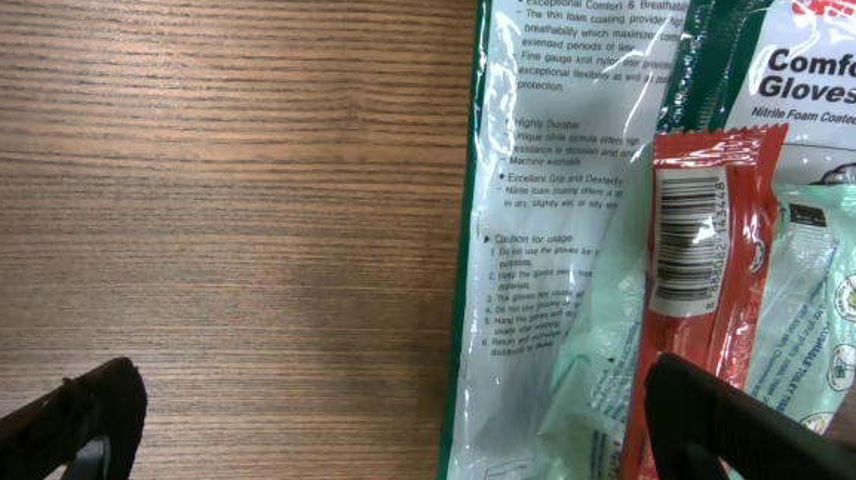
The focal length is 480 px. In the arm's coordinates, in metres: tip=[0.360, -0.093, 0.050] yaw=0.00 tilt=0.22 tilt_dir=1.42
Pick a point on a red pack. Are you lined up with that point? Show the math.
Red pack: at (715, 200)
Going straight down, the gripper lands at: (387, 275)
Gap right in the picture ≈ 0.066 m
Gap up in the picture ≈ 0.036 m
Picture right, in the arm's axes = (cos(yaw), sin(yaw)) = (cos(0.00), sin(0.00)) = (1.000, 0.000)
Picture up, in the arm's axes = (-sin(yaw), cos(yaw)) = (0.000, 1.000)
Move = gap right * picture right + gap up * picture up = 0.066 * (1.000, 0.000) + 0.036 * (0.000, 1.000) = (0.066, 0.036) m
Target = tip + move = (0.360, -0.093) + (0.066, 0.036) = (0.426, -0.057) m
Distance to move = sqrt(0.066^2 + 0.036^2) = 0.075 m
Lined up (within 0.02 m)? 0.075 >= 0.02, so no
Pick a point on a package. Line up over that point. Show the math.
Package: at (583, 6)
Going straight down, the gripper lands at: (387, 275)
Gap right in the picture ≈ 0.050 m
Gap up in the picture ≈ 0.079 m
Picture right, in the arm's axes = (cos(yaw), sin(yaw)) = (cos(0.00), sin(0.00)) = (1.000, 0.000)
Picture up, in the arm's axes = (-sin(yaw), cos(yaw)) = (0.000, 1.000)
Move = gap right * picture right + gap up * picture up = 0.050 * (1.000, 0.000) + 0.079 * (0.000, 1.000) = (0.050, 0.079) m
Target = tip + move = (0.360, -0.093) + (0.050, 0.079) = (0.410, -0.014) m
Distance to move = sqrt(0.050^2 + 0.079^2) = 0.093 m
Lined up before moving (within 0.02 m)? 0.093 >= 0.02, so no
